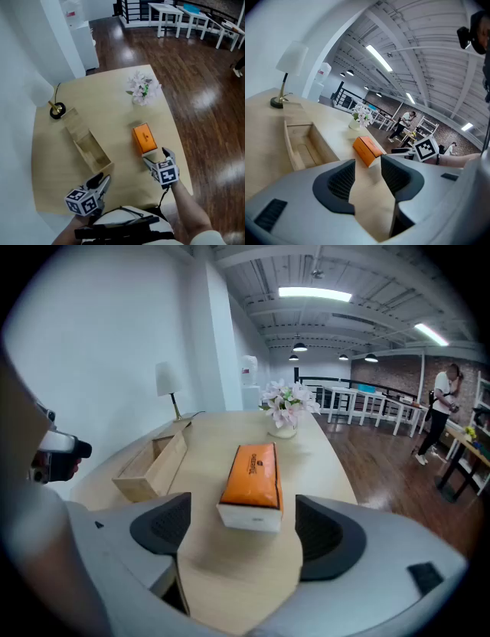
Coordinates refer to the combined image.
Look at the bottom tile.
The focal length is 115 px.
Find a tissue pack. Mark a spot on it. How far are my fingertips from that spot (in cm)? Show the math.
Where the fingertips would meet: at (237, 493), depth ≈ 10.7 cm
Tissue pack: at (252, 486), depth ≈ 15.2 cm
Ahead = object depth - fingertip depth = 15.2 - 10.7 = 4.5 cm
Right of the fingertips ≈ 1.8 cm
Down from the fingertips ≈ 1.1 cm
Straight-line distance = √(ahead² + right² + down²) = √(4.5² + 1.8² + 1.1²) = 5.0 cm
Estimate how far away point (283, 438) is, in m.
0.404
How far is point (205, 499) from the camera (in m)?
0.226
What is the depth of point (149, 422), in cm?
65.9
